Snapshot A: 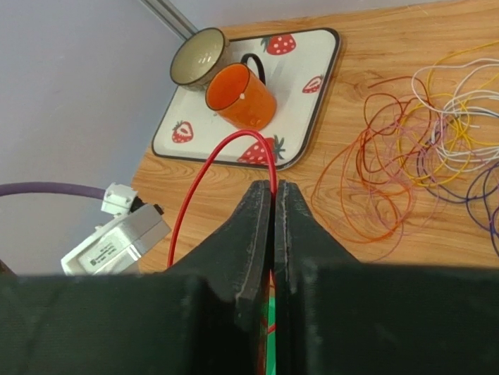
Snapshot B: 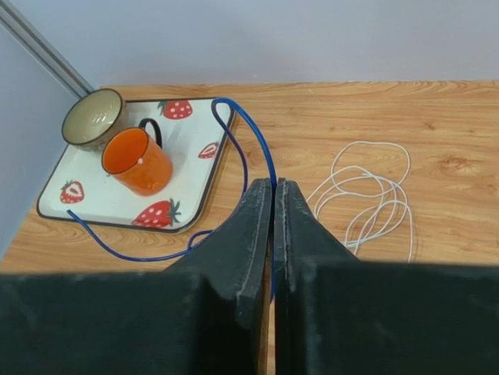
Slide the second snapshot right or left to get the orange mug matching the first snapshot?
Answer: Right
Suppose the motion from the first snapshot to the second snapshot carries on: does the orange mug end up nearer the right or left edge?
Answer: Left
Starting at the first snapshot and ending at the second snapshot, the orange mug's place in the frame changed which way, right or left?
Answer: Left
